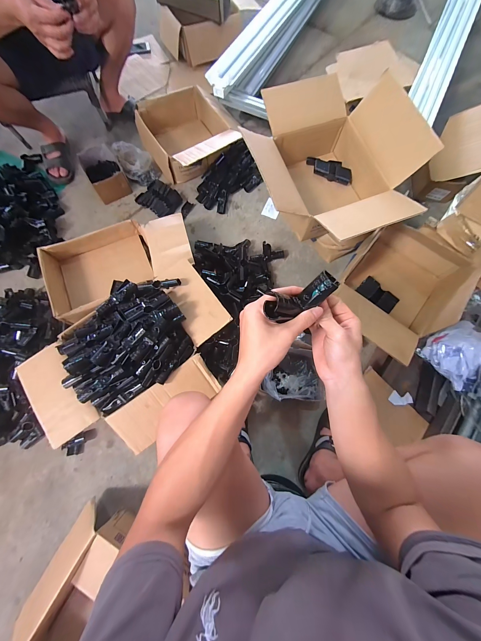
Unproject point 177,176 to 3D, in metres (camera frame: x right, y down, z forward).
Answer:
(-0.268, -0.613, 1.023)

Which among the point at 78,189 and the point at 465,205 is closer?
the point at 465,205

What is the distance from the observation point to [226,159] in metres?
0.989

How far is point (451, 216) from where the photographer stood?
731 millimetres

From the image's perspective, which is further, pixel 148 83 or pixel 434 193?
pixel 148 83

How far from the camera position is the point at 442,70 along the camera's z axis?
3.102ft

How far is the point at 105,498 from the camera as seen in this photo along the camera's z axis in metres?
0.696

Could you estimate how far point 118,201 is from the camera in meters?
1.007

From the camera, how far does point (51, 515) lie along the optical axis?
2.243 ft

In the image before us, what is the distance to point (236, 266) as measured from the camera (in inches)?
34.01

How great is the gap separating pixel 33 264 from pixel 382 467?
3.972 feet

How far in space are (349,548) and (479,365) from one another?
612 millimetres

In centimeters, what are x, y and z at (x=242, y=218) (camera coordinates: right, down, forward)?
(1.0, -42.5, 100.2)

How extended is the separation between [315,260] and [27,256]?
1.106 m

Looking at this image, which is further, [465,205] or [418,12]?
[418,12]

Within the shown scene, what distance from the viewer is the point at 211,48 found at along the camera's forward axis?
3.926ft

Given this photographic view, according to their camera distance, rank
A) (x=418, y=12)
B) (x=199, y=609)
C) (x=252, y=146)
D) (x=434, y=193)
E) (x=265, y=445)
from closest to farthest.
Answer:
(x=199, y=609) < (x=252, y=146) < (x=265, y=445) < (x=434, y=193) < (x=418, y=12)

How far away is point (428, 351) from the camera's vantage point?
76.8cm

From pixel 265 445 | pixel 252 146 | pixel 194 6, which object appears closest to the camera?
pixel 252 146

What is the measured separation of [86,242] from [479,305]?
51.82 inches

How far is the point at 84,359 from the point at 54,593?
0.517 metres

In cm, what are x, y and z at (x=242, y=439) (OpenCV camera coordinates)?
(0.7, 34.2, 68.6)

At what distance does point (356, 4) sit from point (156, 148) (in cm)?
156.3
